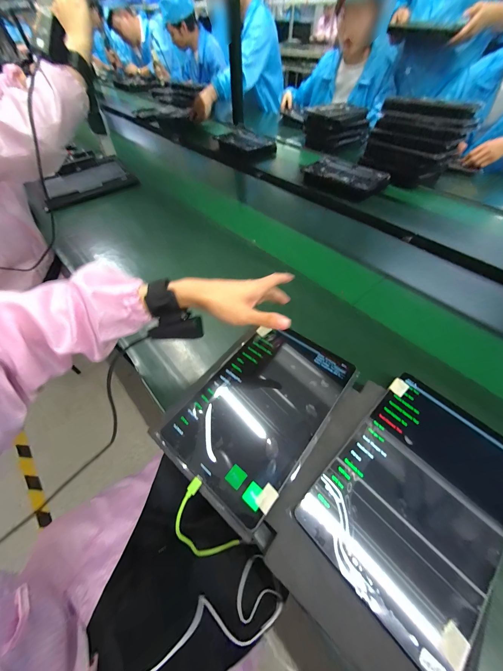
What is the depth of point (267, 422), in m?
0.335
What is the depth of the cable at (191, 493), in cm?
32.6
